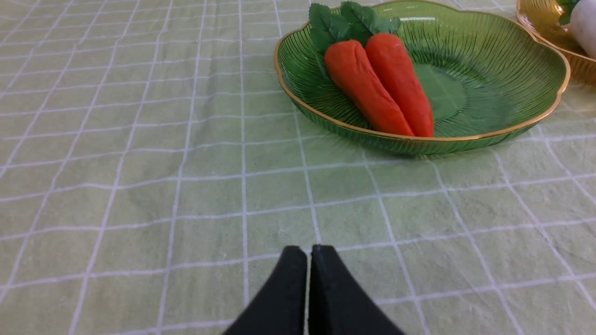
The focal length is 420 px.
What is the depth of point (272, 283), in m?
0.093
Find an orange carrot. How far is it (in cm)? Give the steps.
Location: (388, 55)
Edges: (388, 93), (417, 78)
Size in pixels = √((417 − 388)² + (93 − 78)²) = 33 px
True size ≈ 2.7 cm
Depth = focal length × true size / size in pixels = 420 × 2.7 / 33 = 34.4 cm
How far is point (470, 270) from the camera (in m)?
0.250
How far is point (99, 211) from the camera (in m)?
0.292
